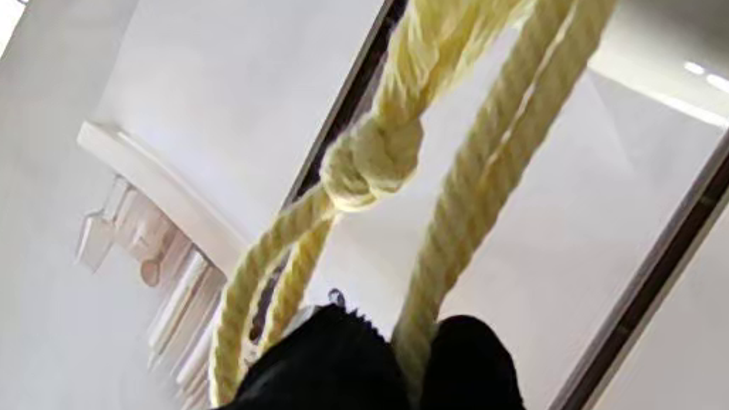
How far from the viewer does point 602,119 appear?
20.52 inches

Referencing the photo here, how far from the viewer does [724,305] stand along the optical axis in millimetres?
441

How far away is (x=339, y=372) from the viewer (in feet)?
0.274

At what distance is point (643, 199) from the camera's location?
1.606 ft

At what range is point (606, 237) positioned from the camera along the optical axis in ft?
1.643
